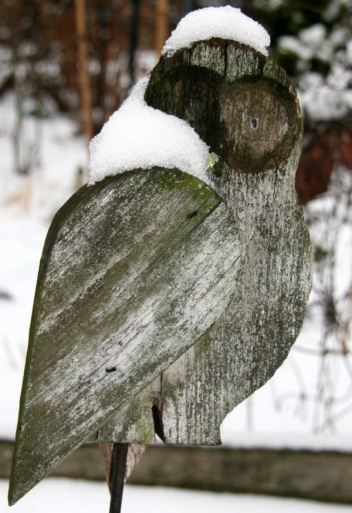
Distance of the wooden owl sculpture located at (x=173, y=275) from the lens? Its depth is about 41.3 cm.
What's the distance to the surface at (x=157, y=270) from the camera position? Roughly 41.0 cm.
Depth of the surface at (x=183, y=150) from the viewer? Its depth is about 42.7 cm.
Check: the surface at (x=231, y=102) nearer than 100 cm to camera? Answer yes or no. Yes
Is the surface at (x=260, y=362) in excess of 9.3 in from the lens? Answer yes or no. Yes
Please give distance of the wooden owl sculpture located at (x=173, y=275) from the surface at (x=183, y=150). I'd say 7.3 cm.
